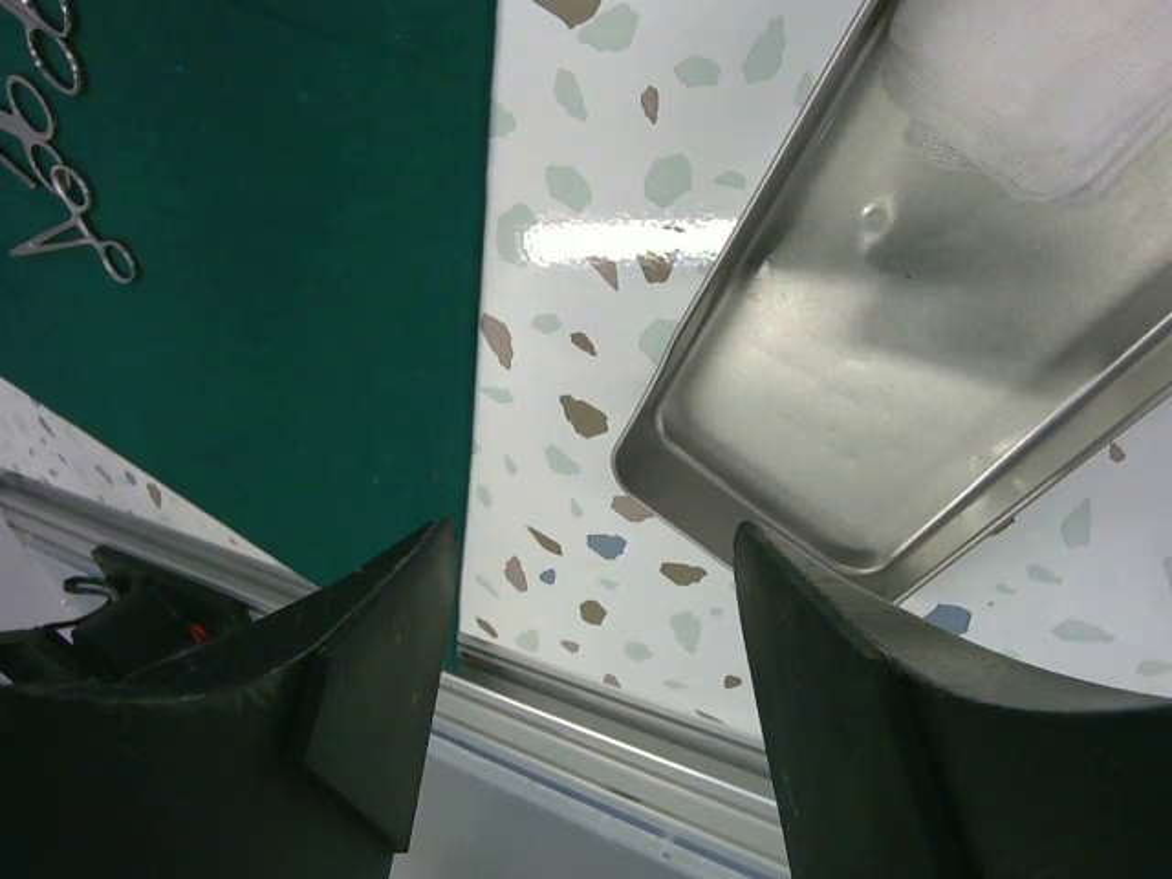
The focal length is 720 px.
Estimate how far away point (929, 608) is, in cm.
22.1
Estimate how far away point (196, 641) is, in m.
0.55
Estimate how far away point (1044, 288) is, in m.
0.16
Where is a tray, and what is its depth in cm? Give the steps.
Location: (909, 347)
Edges: (736, 229), (1105, 440)
Span in pixels = √((1105 - 736)² + (440 - 229)²) = 425 px
True span ≈ 10.3 cm
Distance from the camera = focal length · true span / span in pixels = 720 · 10.3 / 425 = 17.4 cm
